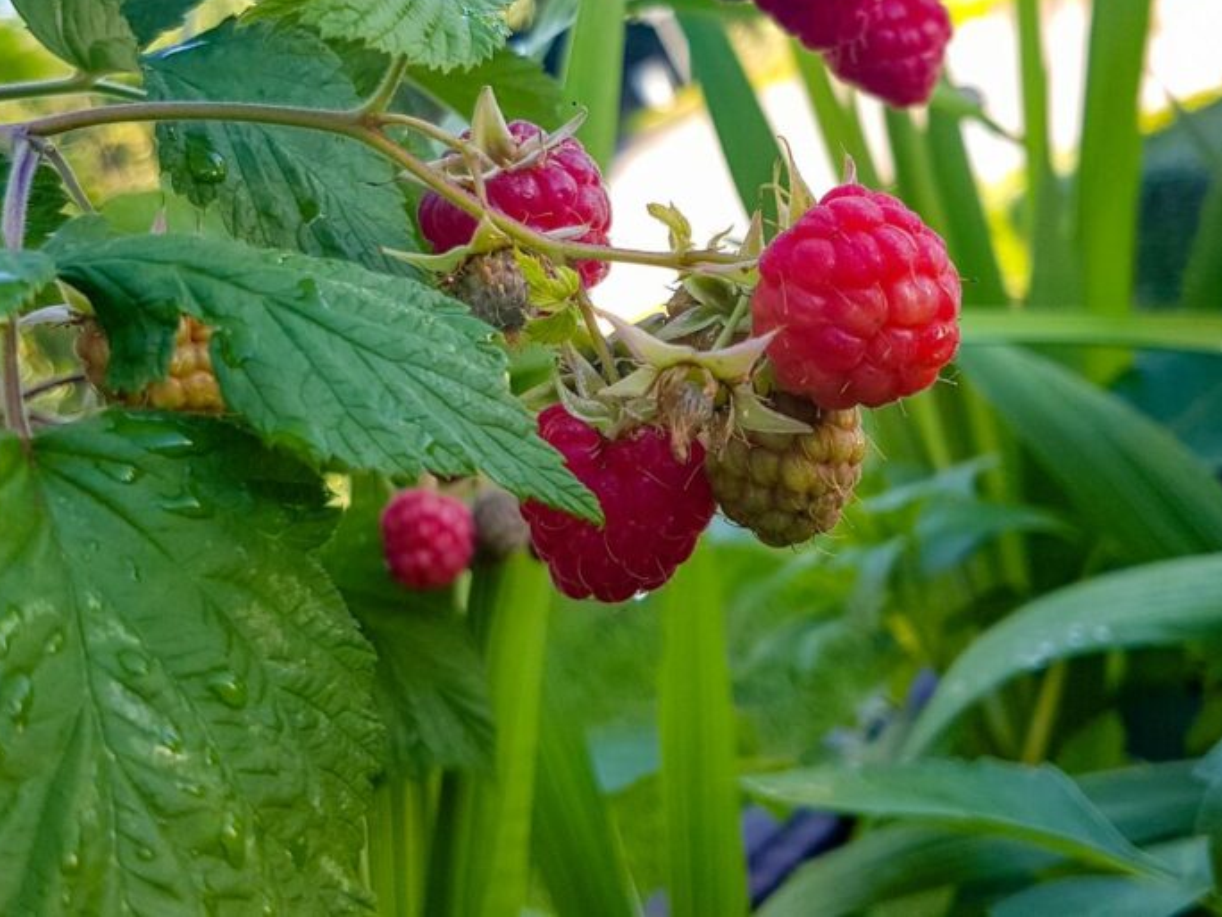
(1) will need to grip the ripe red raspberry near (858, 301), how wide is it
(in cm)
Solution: ~2.0 centimetres
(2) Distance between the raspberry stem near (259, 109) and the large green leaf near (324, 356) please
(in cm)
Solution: ~3.6 centimetres
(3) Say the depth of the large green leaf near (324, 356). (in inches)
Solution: ~6.2 inches
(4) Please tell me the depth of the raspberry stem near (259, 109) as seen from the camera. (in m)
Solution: ~0.184 metres
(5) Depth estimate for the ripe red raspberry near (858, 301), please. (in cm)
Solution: ~18.0 centimetres
